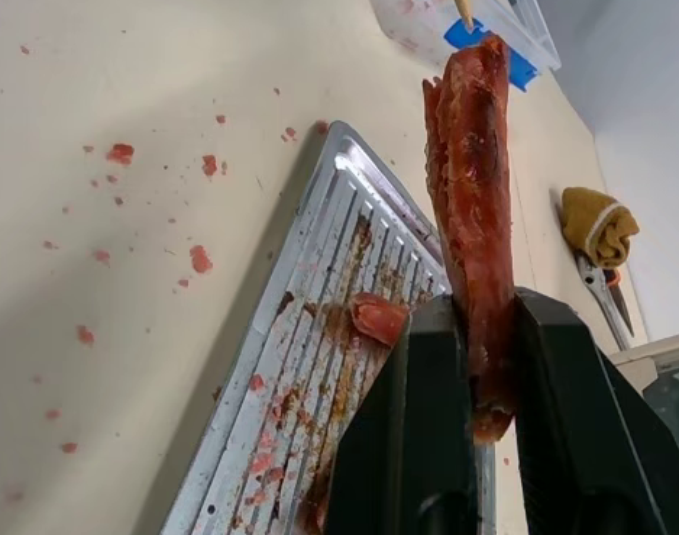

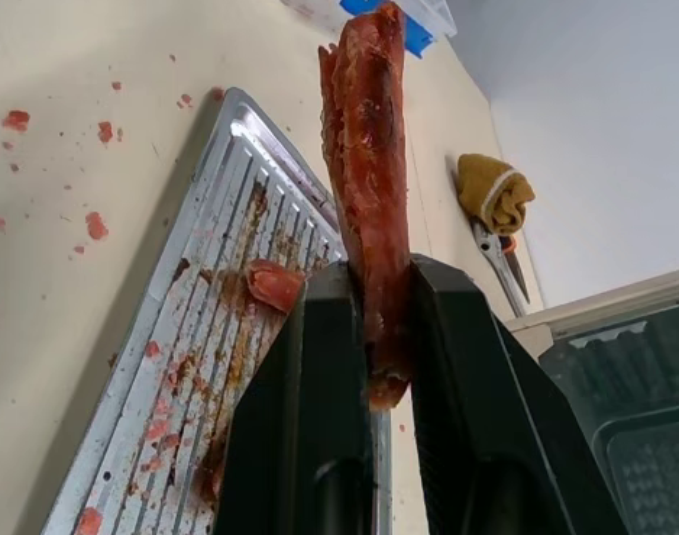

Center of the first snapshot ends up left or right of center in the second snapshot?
left

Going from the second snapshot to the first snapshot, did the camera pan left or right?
left

